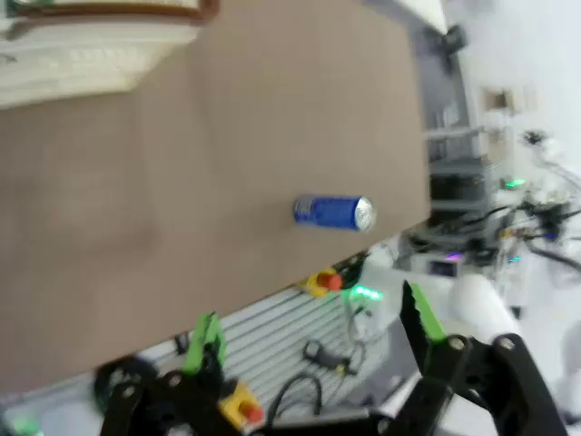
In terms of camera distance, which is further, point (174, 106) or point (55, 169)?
point (174, 106)

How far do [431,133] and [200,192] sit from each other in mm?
2592

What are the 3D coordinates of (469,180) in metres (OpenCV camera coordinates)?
(1.388, -0.424, 2.365)

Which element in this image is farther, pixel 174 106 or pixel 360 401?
pixel 360 401

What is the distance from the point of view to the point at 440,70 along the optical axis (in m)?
3.25

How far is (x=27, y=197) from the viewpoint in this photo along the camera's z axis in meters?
0.28

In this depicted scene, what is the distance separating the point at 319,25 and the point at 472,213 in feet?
7.30

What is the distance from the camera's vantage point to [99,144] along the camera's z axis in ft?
1.08

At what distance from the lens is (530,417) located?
6.1cm

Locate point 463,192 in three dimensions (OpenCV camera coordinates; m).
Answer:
(1.356, -0.334, 2.427)

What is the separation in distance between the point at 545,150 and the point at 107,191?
2481 mm

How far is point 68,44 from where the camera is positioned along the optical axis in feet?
0.57

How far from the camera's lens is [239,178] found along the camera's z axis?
1.558 ft

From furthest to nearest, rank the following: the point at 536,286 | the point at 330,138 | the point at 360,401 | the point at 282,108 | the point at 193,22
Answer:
the point at 536,286 → the point at 360,401 → the point at 330,138 → the point at 282,108 → the point at 193,22

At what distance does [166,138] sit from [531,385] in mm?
433

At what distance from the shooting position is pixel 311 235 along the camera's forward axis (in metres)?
0.59

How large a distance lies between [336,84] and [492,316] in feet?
1.88

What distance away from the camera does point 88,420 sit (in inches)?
15.93

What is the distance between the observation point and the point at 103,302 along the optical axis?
1.146ft

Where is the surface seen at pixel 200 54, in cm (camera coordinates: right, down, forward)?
(-13.8, -25.5, 40.6)

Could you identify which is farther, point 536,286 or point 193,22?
point 536,286

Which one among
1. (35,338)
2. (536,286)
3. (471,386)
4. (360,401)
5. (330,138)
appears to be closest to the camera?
(471,386)

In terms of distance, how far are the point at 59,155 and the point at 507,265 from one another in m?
2.99
